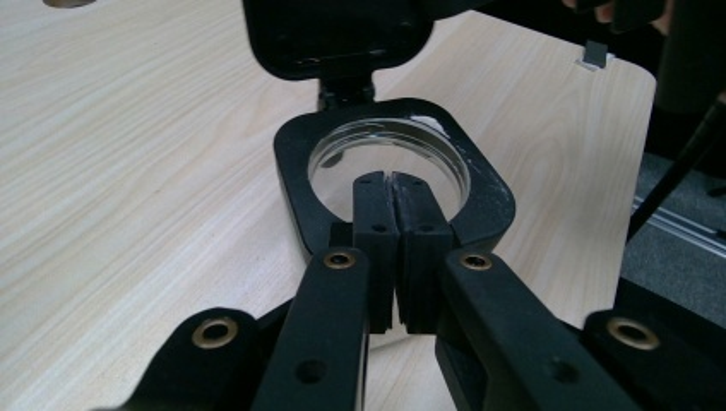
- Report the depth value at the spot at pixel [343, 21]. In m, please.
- 0.138 m
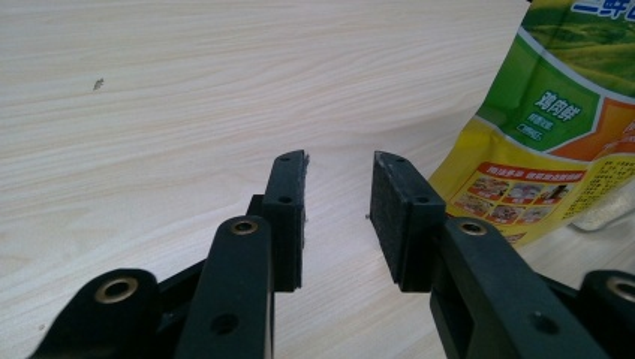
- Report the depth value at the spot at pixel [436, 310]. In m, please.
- 0.076 m
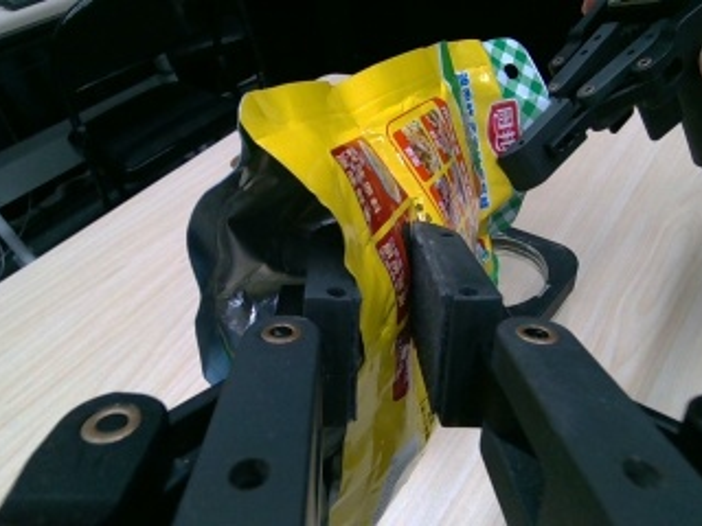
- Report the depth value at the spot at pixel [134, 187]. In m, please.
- 1.189 m
